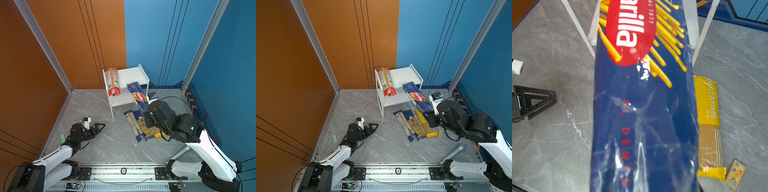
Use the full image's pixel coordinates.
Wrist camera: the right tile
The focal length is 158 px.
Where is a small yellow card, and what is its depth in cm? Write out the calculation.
Position in the image: (735, 174)
Opposite edges: (729, 185), (740, 163)
Span in pixels = √((740 - 729)² + (185 - 163)²) = 25 px
Real span ≈ 6.0 cm
Distance = focal length × real span / span in pixels = 158 × 6.0 / 25 = 37.9 cm
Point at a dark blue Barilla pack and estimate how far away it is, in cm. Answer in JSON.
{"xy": [640, 65], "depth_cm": 7.4}
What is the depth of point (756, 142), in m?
0.450
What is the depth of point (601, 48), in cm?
8.2
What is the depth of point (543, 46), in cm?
61.4
